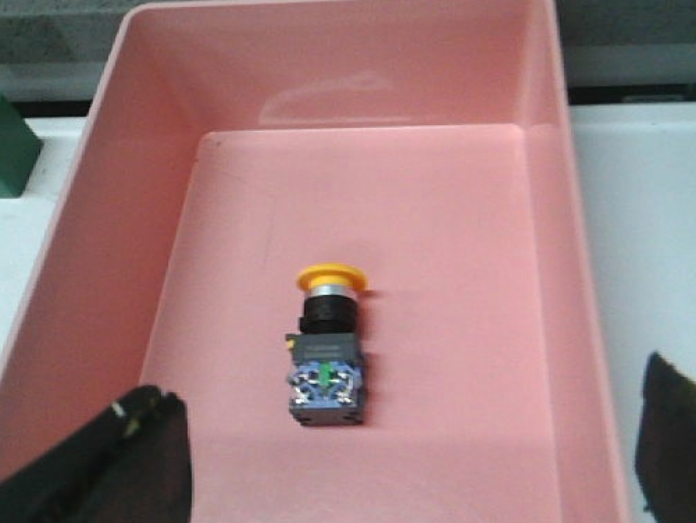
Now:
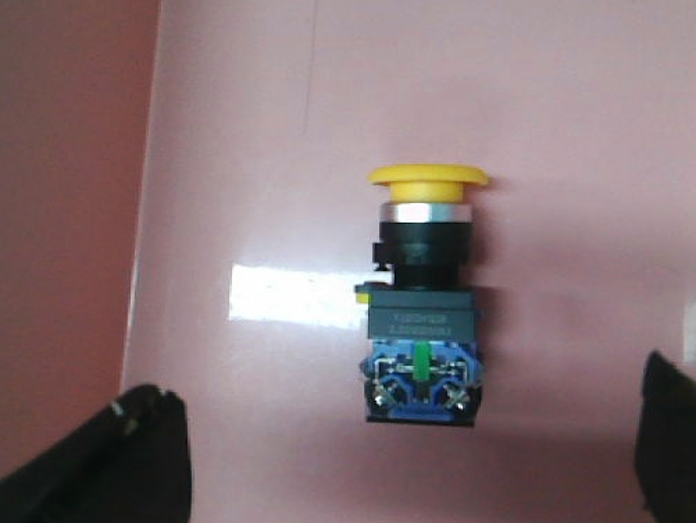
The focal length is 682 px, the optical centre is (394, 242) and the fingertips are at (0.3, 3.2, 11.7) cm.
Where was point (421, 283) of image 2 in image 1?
[325, 331]
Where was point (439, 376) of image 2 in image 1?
[334, 383]
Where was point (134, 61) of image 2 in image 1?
[166, 237]
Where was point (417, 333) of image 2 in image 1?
[321, 356]
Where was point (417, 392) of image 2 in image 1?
[320, 393]
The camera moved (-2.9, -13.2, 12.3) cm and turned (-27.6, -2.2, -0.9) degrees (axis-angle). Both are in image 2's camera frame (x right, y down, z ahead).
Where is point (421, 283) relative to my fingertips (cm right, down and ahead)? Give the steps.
In image 1: (325, 331)
Lens distortion: small
Corrected for the turn = (325, 331) rotated by (27.6, 2.2, 0.9) degrees = (350, -9)
Parallax in y = -9 - 283 = -292 px
Pixels from centre = -9 - 242 = -251 px
Depth = (focal length × move down - pixels from centre × move ahead) / parallax = (682 × (-13.2) - (-251) × 12.3) / (-292) = (-9002.4 - (-3087.3)) / (-292) = -5915.1 / (-292) = 20.3 cm
Right of the camera = (x - centre x) × depth / focal length = (421 - 394) × 20.3 / 682 = 0.8 cm
Down from the camera = (y - centre y) × depth / focal length = (283 - 242) × 20.3 / 682 = 1.2 cm
Offset = (right, down, depth) - fingertips = (0.8, 1.2, 20.3) - (0.3, 3.2, 11.7) = (0.5, -2.0, 8.6) cm
If I closed now, would that point be between the fingertips? no
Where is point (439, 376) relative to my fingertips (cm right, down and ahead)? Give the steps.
In image 1: (334, 383)
Lens distortion: small
Corrected for the turn = (334, 383) rotated by (27.6, 2.2, 0.9) degrees = (360, 47)
Parallax in y = 47 - 376 = -329 px
Pixels from centre = 47 - 242 = -195 px
Depth = (focal length × move down - pixels from centre × move ahead) / parallax = (682 × (-13.2) - (-195) × 12.3) / (-329) = (-9002.4 - (-2398.5)) / (-329) = -6603.9 / (-329) = 20.1 cm
Right of the camera = (x - centre x) × depth / focal length = (439 - 394) × 20.1 / 682 = 1.3 cm
Down from the camera = (y - centre y) × depth / focal length = (376 - 242) × 20.1 / 682 = 3.9 cm
Offset = (right, down, depth) - fingertips = (1.3, 3.9, 20.1) - (0.3, 3.2, 11.7) = (1.0, 0.7, 8.4) cm
If I closed now, would that point be between the fingertips? no
